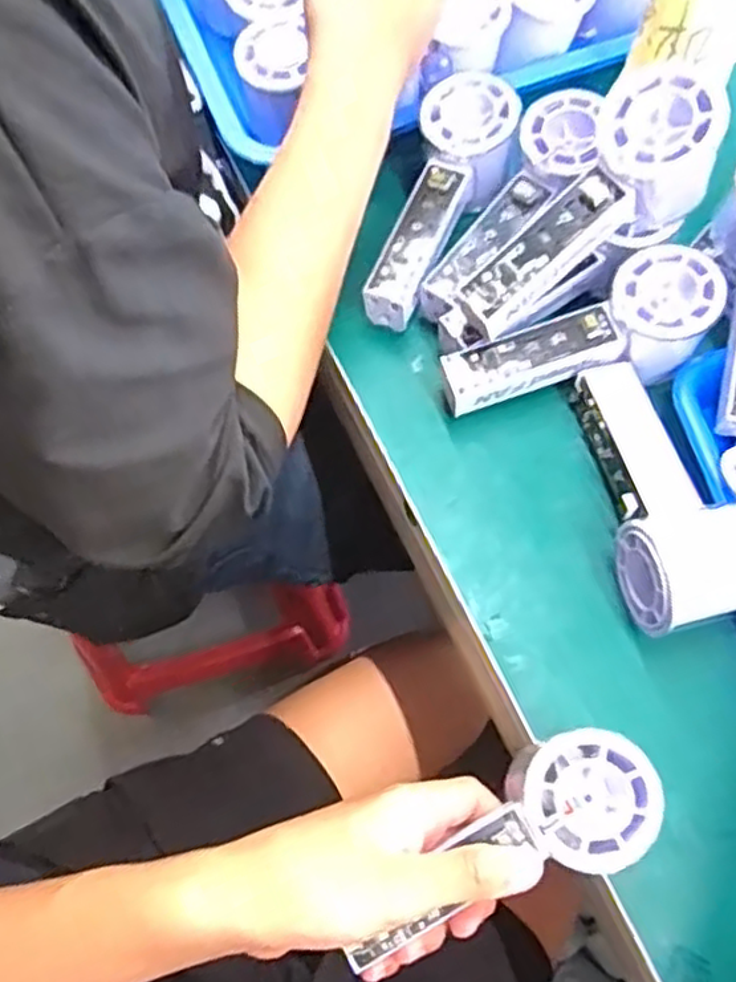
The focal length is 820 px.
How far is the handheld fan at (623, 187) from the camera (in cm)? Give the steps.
Endpoints: (693, 65), (481, 343)
Physical span: about 18.4 cm
Span in pixels = sqrt((693 - 481)^2 + (343 - 65)^2) = 350 px
Distance = focal length * physical span / span in pixels = 820 * 18.4 / 350 = 43.1 cm
